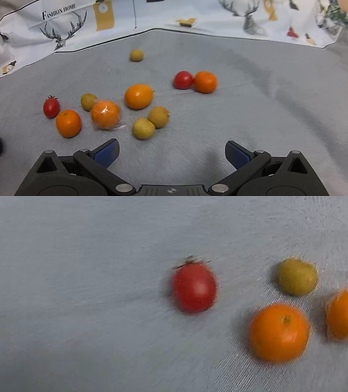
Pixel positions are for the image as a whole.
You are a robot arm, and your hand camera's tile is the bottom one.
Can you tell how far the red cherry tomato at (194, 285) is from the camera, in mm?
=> Depth: 224 millimetres.
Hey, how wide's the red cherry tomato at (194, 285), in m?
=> Probably around 0.032 metres.
